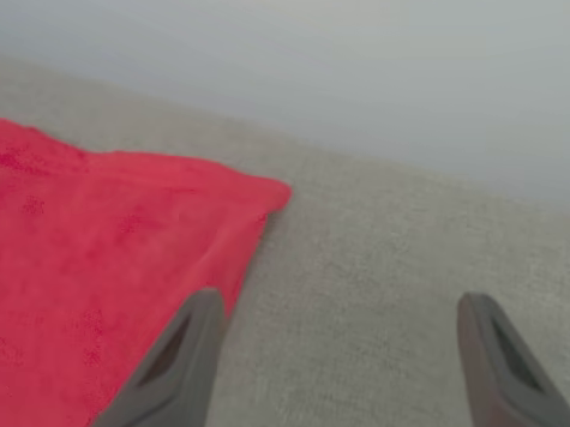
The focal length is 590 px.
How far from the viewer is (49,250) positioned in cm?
26.6

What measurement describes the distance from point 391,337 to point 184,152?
137 mm

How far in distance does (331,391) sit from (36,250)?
140 millimetres

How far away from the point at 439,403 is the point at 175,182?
15.4 cm

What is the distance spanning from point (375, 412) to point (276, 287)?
65 millimetres

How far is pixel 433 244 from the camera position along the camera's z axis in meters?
0.273

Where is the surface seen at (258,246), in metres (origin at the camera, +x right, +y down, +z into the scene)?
(-0.011, 0.015, 0.268)

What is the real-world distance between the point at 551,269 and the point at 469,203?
48 mm

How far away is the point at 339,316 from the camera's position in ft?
0.824

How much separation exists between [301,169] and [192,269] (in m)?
0.076

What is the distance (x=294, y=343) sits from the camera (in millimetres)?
244

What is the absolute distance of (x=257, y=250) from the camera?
267mm

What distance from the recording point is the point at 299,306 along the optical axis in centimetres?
25.3

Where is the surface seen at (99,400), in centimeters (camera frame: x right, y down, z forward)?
(-6.8, 6.9, 22.7)

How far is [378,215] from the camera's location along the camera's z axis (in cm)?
28.1

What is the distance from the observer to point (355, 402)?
0.232 meters

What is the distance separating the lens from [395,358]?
24.1 cm

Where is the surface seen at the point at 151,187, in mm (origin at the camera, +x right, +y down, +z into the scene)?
(-62, -12, 287)
